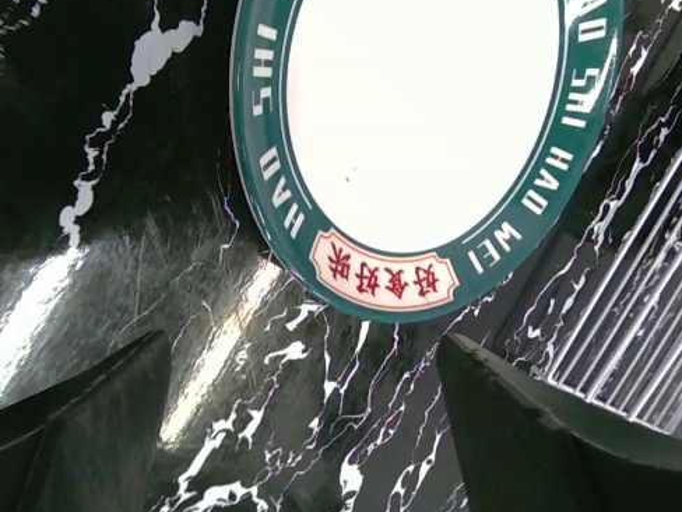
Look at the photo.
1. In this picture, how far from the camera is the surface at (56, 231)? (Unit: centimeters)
Estimated at 17.1 centimeters.
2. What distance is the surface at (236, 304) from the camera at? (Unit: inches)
Approximately 8.7 inches.
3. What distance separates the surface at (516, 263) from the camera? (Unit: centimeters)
Roughly 27.7 centimeters.
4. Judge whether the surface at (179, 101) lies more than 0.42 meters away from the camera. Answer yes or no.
No.
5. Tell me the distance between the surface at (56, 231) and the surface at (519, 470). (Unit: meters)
Approximately 0.152 meters.
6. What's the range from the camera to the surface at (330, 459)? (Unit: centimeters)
Roughly 28.7 centimeters.
